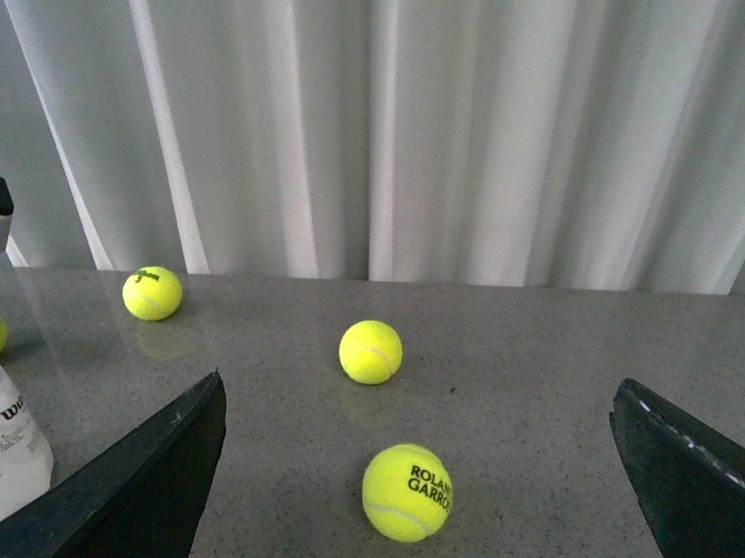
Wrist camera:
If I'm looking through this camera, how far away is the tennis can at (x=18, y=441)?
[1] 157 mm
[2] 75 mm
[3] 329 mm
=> [3] 329 mm
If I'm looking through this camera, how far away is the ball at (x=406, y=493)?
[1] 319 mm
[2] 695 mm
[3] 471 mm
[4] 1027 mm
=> [1] 319 mm
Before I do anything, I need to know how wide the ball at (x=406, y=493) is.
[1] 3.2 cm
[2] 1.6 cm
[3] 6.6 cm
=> [3] 6.6 cm
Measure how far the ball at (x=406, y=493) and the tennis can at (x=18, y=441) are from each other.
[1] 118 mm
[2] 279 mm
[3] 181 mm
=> [2] 279 mm
